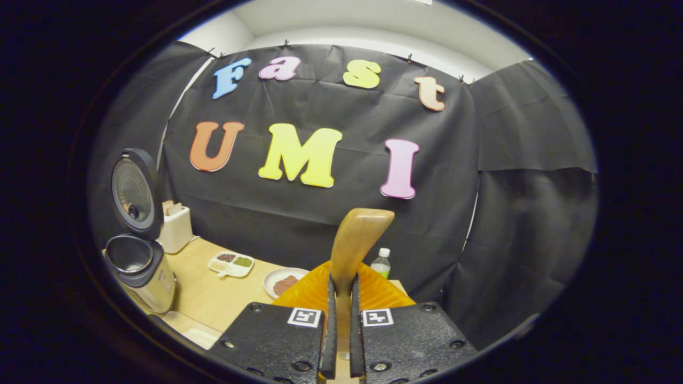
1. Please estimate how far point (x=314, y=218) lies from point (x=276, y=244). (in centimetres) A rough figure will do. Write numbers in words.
Twenty-four centimetres
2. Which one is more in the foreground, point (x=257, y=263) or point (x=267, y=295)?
Point (x=267, y=295)
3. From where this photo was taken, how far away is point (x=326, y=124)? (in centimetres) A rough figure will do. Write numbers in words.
Seventy-seven centimetres
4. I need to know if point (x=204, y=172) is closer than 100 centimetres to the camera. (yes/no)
Yes
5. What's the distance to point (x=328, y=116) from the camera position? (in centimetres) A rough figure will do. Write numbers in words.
Seventy-six centimetres
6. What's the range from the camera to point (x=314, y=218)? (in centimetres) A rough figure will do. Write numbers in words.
Seventy-six centimetres
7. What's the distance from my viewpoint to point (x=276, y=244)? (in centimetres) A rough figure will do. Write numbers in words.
Seventy-four centimetres
